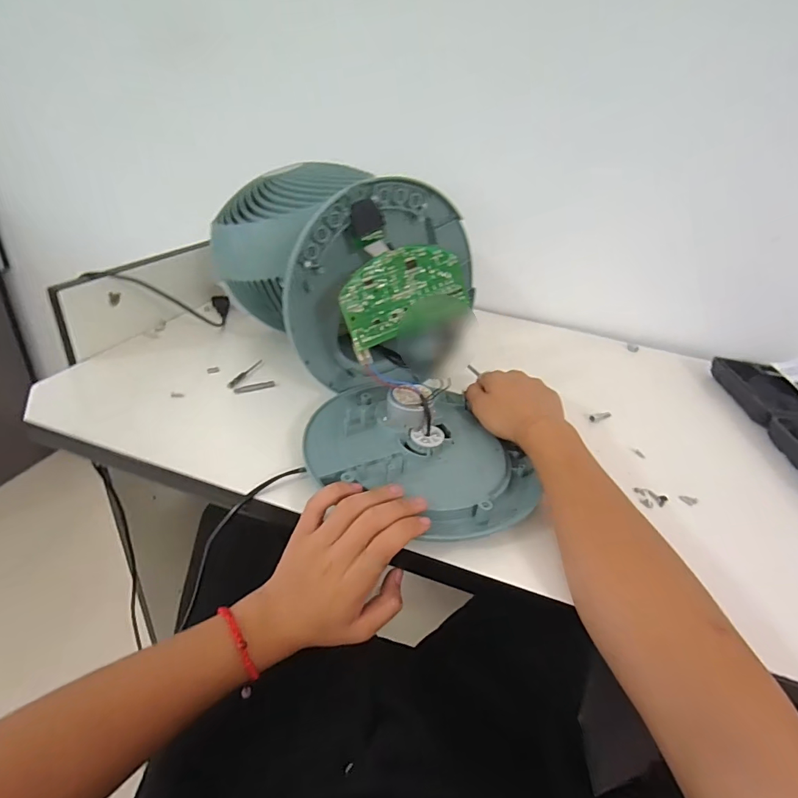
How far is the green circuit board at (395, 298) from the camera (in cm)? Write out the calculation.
Edge pixels: (341, 314), (460, 266)
True size ≈ 13.2 cm
Size in the image = √((460 − 341)² + (314 − 266)²) = 128 px
Focal length ≈ 460 px
Distance = focal length × true size ÷ size in the image = 460 × 13.2 ÷ 128 = 47.4 cm
